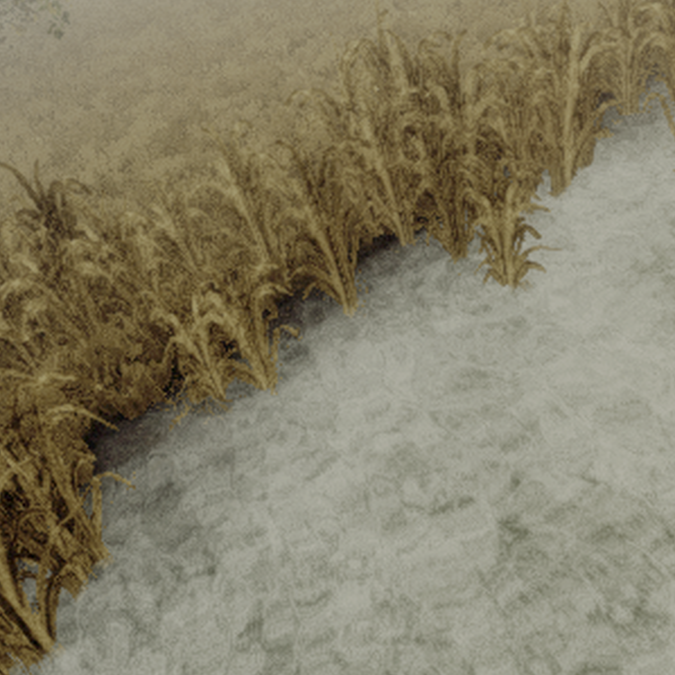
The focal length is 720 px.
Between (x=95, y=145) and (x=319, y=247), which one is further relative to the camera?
(x=95, y=145)

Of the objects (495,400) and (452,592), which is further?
(495,400)

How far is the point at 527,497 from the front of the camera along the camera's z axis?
190 inches

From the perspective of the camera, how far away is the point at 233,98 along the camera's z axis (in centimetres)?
1073

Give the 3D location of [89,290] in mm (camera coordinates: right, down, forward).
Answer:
(-2079, -443, 6108)

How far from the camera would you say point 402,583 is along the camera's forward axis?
4647 mm

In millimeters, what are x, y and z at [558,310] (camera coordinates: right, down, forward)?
(1799, -263, 5903)

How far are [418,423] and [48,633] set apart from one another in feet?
8.73

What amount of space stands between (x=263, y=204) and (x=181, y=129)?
16.0ft

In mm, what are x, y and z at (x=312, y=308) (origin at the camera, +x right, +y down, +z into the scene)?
(-221, -317, 6638)

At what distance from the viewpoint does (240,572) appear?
495cm

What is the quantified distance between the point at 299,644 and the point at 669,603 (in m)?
2.05

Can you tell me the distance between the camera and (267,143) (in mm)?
8179

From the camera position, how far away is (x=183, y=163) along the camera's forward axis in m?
9.05

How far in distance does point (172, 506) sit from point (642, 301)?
3.88m

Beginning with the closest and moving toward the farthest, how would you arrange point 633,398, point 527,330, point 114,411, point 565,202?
point 633,398 → point 527,330 → point 114,411 → point 565,202

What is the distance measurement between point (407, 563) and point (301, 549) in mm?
693

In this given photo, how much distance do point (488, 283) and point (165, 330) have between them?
2.87 metres

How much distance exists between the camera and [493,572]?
4.57 meters

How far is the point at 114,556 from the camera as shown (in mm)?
5249

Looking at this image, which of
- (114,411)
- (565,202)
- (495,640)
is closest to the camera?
(495,640)

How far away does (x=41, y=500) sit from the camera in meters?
4.56

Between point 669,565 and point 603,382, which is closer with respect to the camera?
point 669,565
